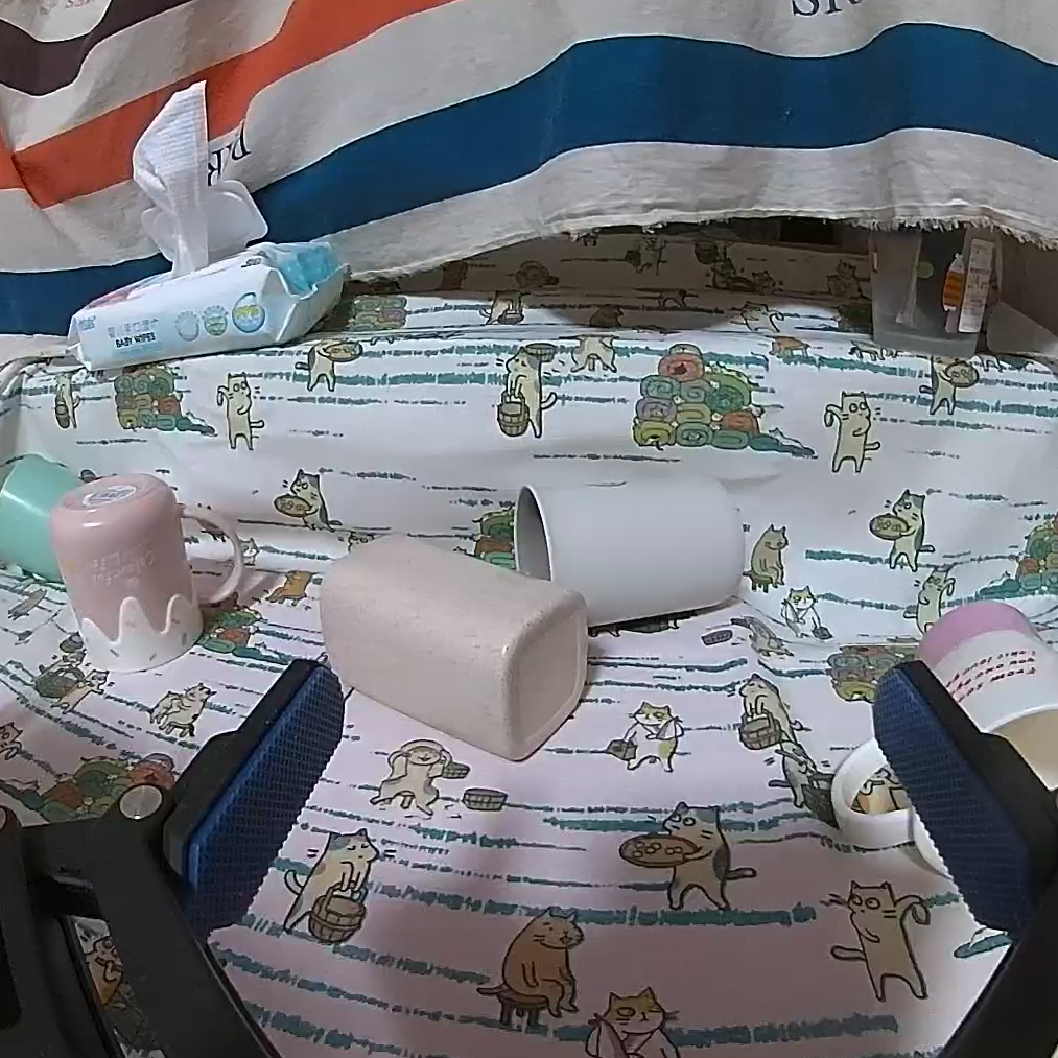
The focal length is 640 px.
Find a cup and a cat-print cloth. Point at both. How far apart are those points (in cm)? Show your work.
Cup: at (641, 549), depth ~ 32.0 cm
Cat-print cloth: at (630, 926), depth ~ 16.6 cm
Gap across the image ~ 10.5 cm
Depth gap = 32.0 - 16.6 = 15.4 cm
Total distance = sqrt(gap across the image**2 + depth gap**2) = sqrt(10.5**2 + 15.4**2) = 18.6 cm
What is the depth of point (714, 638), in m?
0.332
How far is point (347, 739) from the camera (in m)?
0.248
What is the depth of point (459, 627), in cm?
23.5
